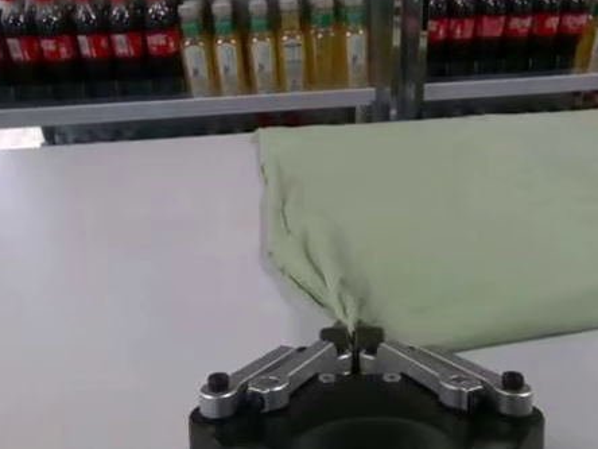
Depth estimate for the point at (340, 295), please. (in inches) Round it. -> 10
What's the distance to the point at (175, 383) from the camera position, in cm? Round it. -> 22
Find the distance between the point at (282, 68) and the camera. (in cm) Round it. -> 103
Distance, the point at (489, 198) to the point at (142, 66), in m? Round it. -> 0.87
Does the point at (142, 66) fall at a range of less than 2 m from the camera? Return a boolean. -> true
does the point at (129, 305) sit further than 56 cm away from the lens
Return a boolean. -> false
